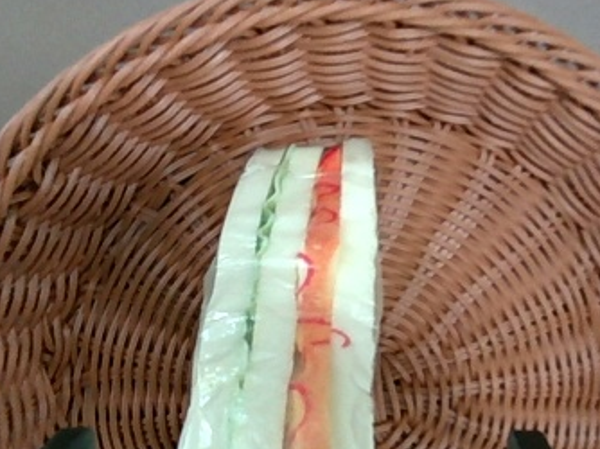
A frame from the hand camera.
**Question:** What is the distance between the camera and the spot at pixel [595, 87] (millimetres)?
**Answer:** About 223mm from the camera.

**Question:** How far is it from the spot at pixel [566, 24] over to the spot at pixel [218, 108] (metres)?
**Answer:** It's about 0.143m.

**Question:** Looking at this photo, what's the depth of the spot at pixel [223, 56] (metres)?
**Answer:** Maybe 0.233m.

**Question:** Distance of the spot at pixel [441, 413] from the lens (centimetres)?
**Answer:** The spot at pixel [441, 413] sits about 27.7cm away.

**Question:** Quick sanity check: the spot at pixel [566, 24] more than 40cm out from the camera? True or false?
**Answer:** false

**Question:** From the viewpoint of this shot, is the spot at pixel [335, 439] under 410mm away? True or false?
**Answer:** true

